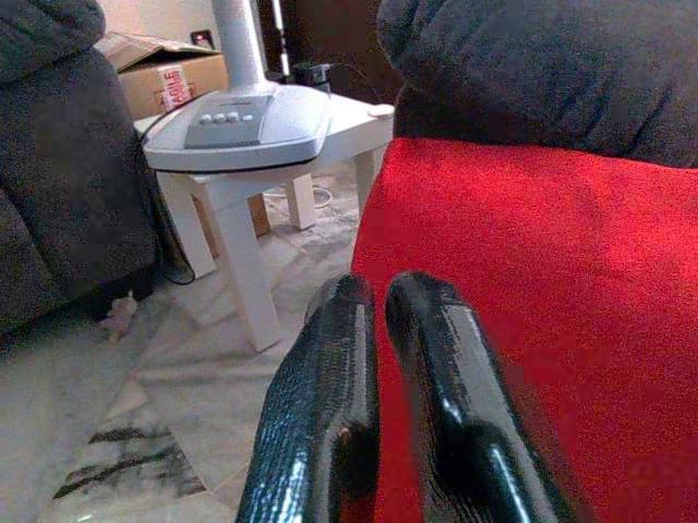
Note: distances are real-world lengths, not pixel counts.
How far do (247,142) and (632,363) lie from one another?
492mm

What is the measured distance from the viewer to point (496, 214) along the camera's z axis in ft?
0.794

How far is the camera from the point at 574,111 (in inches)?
10.05

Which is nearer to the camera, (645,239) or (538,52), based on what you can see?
(645,239)

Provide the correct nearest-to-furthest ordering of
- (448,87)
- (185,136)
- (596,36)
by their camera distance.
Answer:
(596,36) < (448,87) < (185,136)

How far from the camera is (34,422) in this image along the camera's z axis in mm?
723

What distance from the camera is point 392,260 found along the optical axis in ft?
0.926

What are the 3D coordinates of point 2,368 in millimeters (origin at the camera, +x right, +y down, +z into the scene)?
(-640, 198, 809)

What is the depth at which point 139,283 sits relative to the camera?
89.4 centimetres

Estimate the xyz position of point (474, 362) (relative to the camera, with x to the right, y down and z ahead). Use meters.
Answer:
(0.018, 0.014, 0.062)

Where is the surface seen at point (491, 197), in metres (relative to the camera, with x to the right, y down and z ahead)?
(0.080, -0.036, 0.250)

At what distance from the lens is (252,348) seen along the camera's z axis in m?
0.801

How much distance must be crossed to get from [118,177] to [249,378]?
42.7cm

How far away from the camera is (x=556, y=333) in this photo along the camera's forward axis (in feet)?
0.669

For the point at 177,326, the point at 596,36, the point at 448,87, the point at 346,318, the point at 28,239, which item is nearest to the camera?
the point at 346,318

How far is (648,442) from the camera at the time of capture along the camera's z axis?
175 millimetres

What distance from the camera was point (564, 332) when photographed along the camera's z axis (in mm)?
202

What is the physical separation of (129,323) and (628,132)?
0.876m

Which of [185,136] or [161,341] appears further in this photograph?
[161,341]

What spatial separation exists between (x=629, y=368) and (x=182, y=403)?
0.702 meters

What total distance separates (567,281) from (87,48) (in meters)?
0.779

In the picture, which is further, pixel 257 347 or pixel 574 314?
pixel 257 347

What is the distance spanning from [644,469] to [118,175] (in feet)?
2.759
